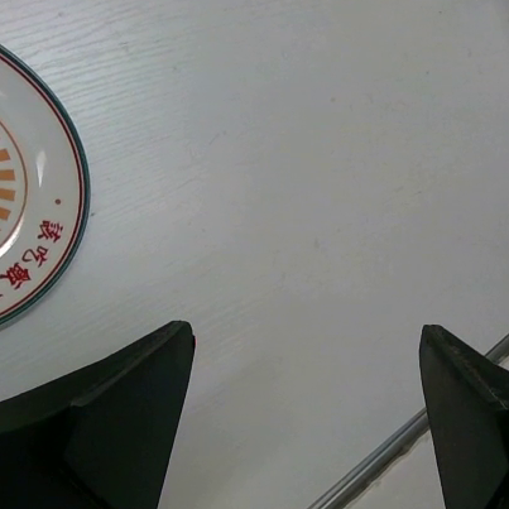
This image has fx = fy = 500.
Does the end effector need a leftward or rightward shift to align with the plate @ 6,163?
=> left
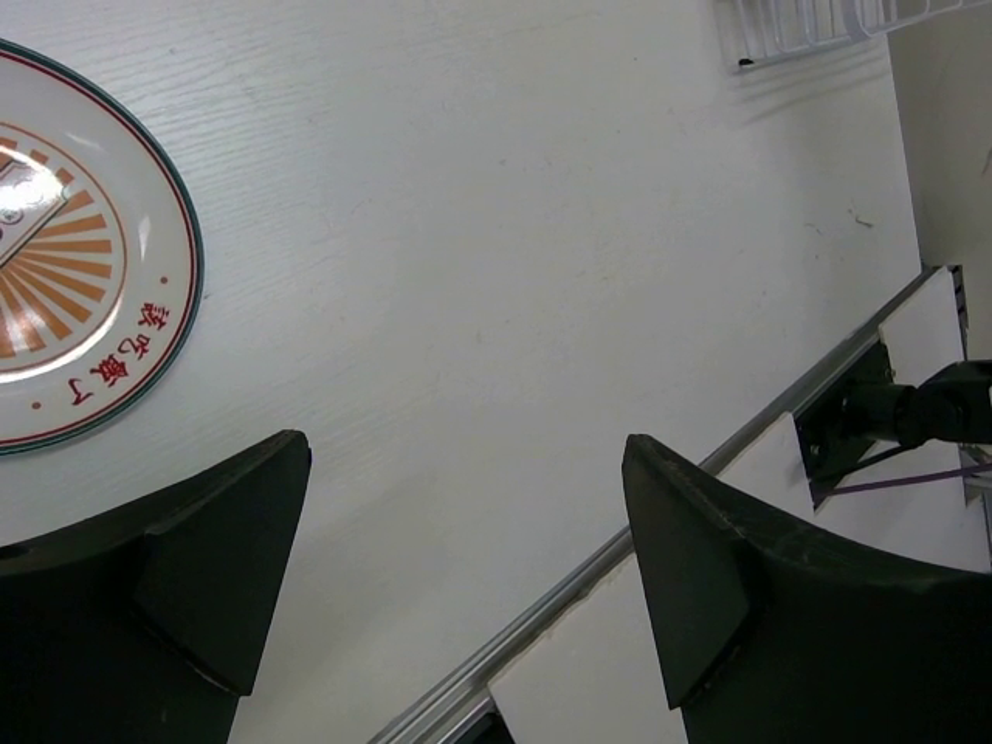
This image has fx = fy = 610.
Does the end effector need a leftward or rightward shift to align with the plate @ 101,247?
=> left
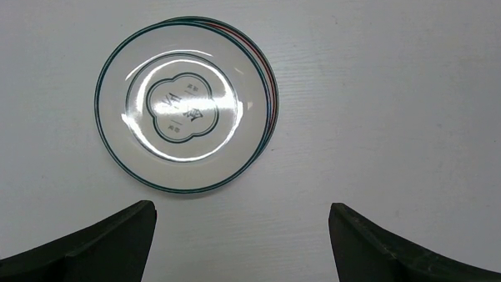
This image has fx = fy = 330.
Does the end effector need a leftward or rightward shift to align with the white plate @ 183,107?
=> left
